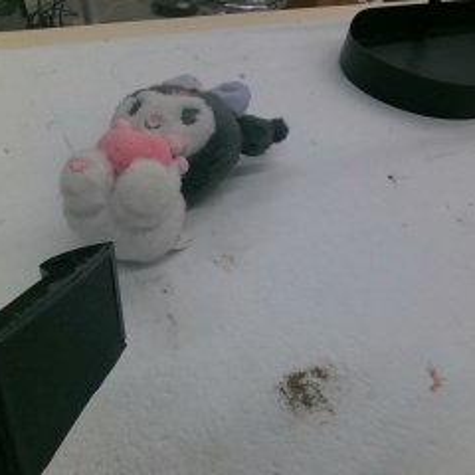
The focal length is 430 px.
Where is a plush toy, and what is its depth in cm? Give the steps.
Position in the image: (121, 175)
Edge pixels: (122, 121), (125, 260)
Span in pixels = √((125 − 122)² + (260 − 121)²) = 139 px
Physical span ≈ 6.1 cm
Depth = focal length × physical span / span in pixels = 430 × 6.1 / 139 = 18.9 cm
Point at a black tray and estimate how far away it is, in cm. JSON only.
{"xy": [450, 60], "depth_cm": 43.4}
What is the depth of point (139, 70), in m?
0.335
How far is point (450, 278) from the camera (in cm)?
22.5
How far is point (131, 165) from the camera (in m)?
0.174
